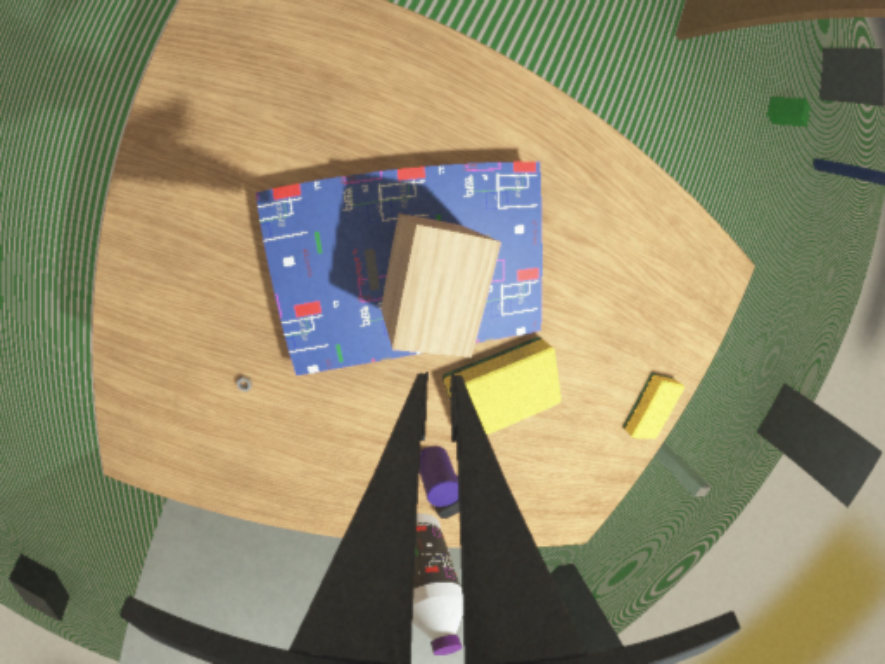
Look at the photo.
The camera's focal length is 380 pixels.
Prompt: Is the sponge at 512,383 sitting left or right of the fingertips?
Response: right

Prompt: Is the nut sitting left or right of the fingertips?
Response: left

Prompt: Is the sponge at 652,407 sitting left or right of the fingertips?
Response: right

Prompt: Is the book sitting left or right of the fingertips?
Response: left

Prompt: Is the surface at 156,365 sitting left or right of the fingertips?
Response: left

Prompt: I need to line up with the block at 436,286. How far sideways? Don't use digits.
Response: left two millimetres

